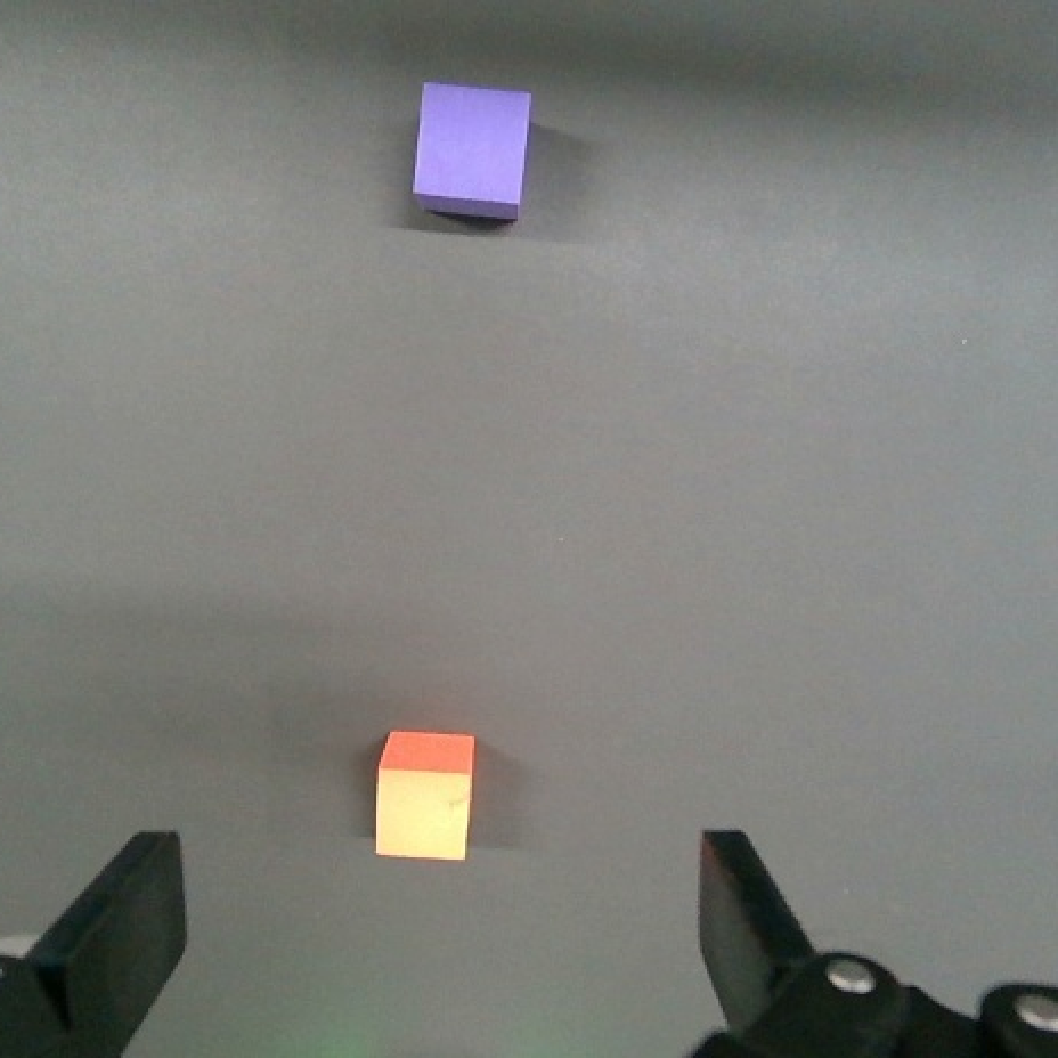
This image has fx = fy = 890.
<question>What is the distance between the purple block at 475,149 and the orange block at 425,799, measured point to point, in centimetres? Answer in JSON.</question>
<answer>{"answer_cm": 39.8}</answer>
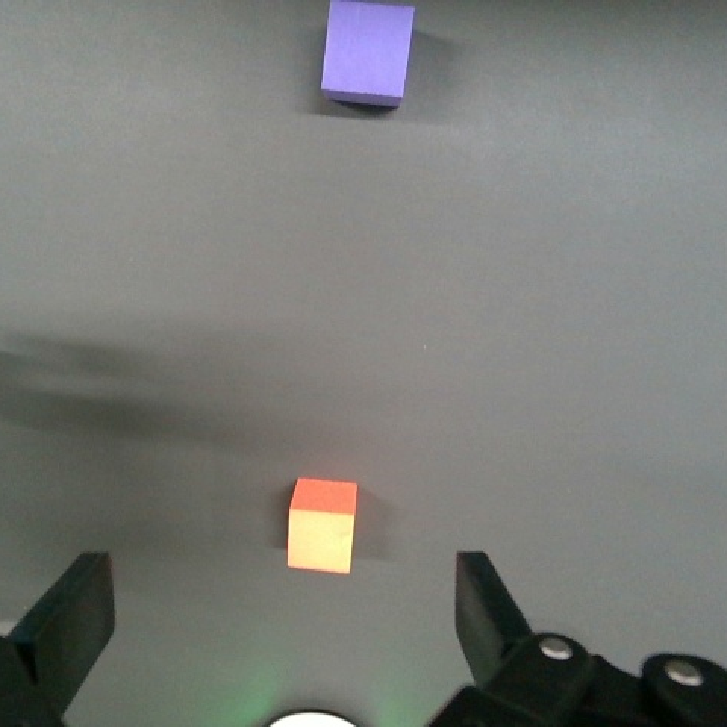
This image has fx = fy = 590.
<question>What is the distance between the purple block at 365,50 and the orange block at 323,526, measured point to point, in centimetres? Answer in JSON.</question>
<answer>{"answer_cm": 39.5}</answer>
